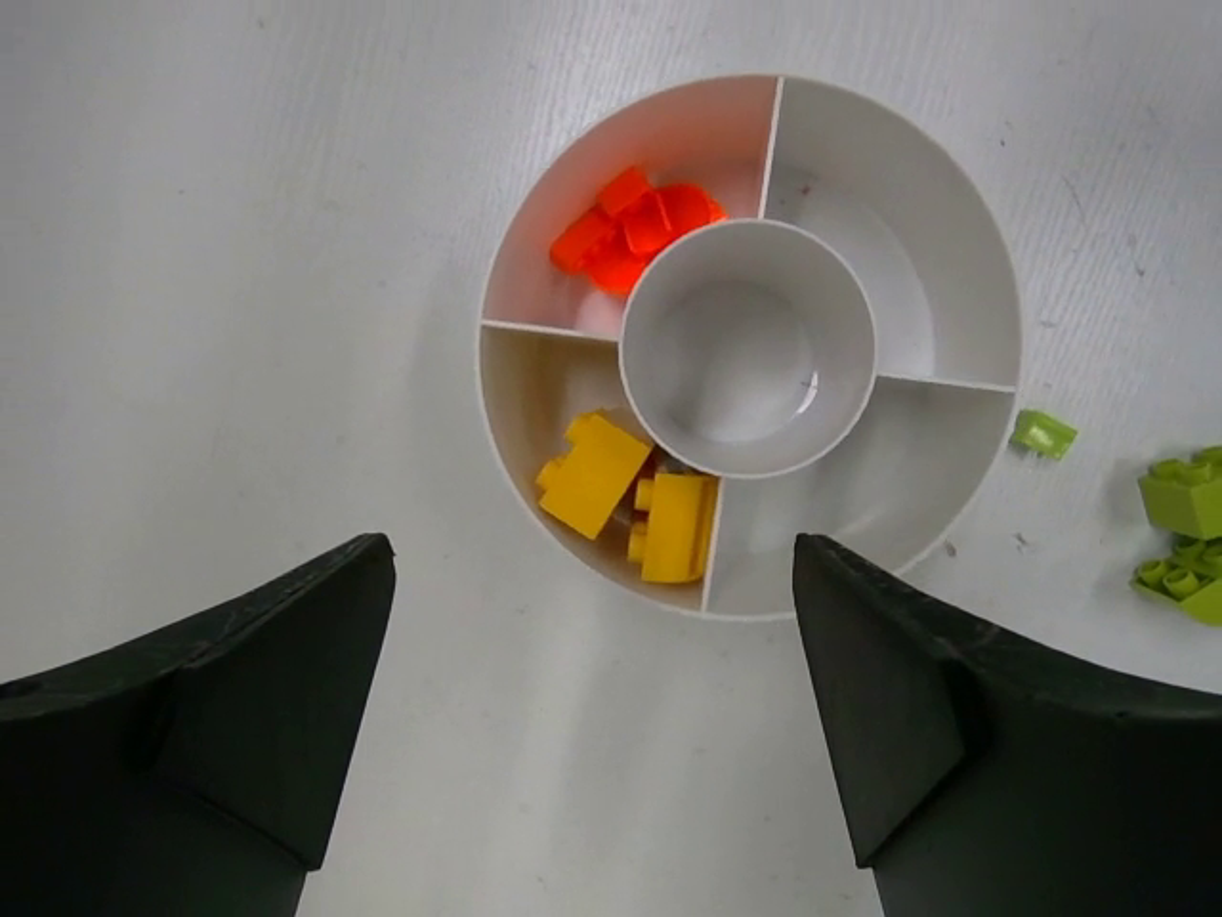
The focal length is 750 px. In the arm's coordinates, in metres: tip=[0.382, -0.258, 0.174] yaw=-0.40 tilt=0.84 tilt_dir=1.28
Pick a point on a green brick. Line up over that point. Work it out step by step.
Green brick: at (1180, 491)
Spot straight below the gripper: (633, 507)
Gap right in the picture ~ 0.186 m
Gap up in the picture ~ -0.001 m
Picture right, in the arm's axes = (cos(yaw), sin(yaw)) = (cos(-0.40), sin(-0.40)) = (0.921, -0.389)
Picture up, in the arm's axes = (-sin(yaw), cos(yaw)) = (0.389, 0.921)
Move = gap right * picture right + gap up * picture up = 0.186 * (0.921, -0.389) + (-0.001) * (0.389, 0.921) = (0.171, -0.073) m
New position = tip + move = (0.382, -0.258) + (0.171, -0.073) = (0.553, -0.331) m
Length of the move = sqrt(0.171**2 + (-0.073)**2) = 0.186 m
Lined up already (within 0.02 m)? 0.186 >= 0.02, so no
